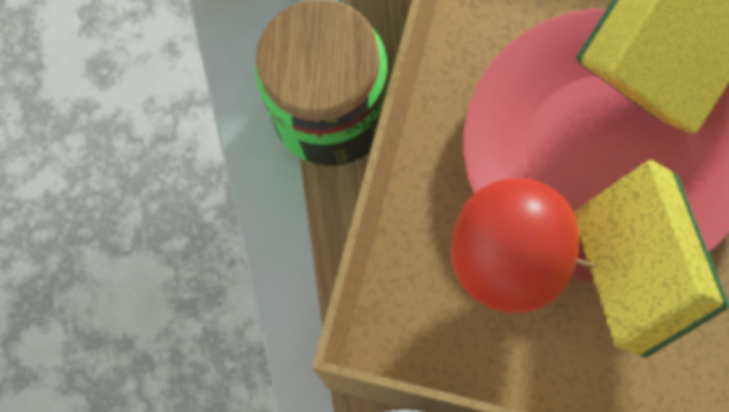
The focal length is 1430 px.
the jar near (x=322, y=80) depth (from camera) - 0.79 meters
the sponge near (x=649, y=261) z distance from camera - 0.78 meters
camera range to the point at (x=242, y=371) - 1.55 meters
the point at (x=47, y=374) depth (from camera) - 1.56 meters
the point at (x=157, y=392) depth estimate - 1.55 meters
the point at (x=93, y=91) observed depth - 1.65 meters
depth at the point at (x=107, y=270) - 1.59 meters
